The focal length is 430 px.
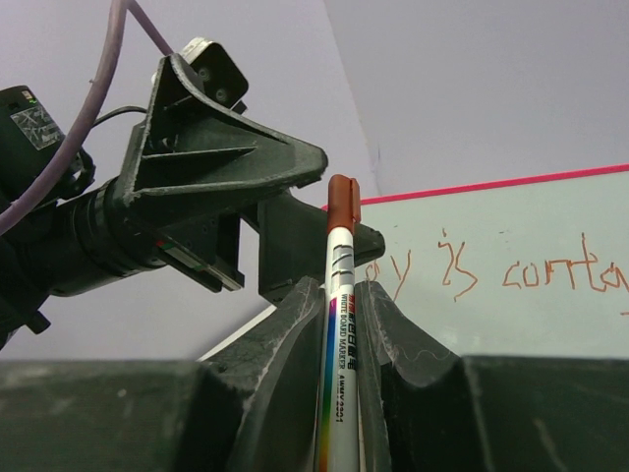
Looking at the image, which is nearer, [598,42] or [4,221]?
[4,221]

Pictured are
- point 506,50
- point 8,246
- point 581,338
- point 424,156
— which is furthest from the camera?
point 424,156

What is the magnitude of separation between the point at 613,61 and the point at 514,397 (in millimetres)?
662

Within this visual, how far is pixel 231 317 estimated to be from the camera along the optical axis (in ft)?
2.667

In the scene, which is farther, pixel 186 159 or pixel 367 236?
pixel 367 236

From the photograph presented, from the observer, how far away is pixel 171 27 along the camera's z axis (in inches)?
26.34

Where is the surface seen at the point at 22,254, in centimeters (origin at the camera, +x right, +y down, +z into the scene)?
(-17.2, 1.1, 26.3)

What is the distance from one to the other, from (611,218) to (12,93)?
1.391 ft

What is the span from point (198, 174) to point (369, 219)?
0.889ft

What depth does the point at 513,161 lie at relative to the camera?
2.316 feet

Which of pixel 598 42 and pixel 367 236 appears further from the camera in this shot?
pixel 598 42

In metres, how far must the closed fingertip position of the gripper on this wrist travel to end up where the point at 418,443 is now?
0.102

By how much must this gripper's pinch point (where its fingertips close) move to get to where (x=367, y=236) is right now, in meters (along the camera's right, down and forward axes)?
(0.020, -0.018, 0.078)

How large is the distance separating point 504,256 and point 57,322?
0.612m

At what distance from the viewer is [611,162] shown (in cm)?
58.7

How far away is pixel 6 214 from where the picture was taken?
0.743 ft

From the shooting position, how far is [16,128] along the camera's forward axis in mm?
234

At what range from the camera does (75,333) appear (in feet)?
2.153

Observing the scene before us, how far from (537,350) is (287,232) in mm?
263

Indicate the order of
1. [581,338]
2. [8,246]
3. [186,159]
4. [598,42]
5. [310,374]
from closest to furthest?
[310,374], [186,159], [8,246], [581,338], [598,42]

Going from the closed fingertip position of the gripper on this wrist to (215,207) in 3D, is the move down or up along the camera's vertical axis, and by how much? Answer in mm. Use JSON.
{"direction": "up", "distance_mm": 30}

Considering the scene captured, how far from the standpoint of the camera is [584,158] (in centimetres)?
61.3

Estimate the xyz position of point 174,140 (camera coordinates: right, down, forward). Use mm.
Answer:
(-69, -47, 216)

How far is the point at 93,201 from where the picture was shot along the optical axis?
0.255m

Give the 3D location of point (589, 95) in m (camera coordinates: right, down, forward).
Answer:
(0.385, -0.196, 0.564)

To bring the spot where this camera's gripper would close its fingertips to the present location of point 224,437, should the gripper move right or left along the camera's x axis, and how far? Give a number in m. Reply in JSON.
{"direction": "left", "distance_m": 0.017}

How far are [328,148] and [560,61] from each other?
45.4cm
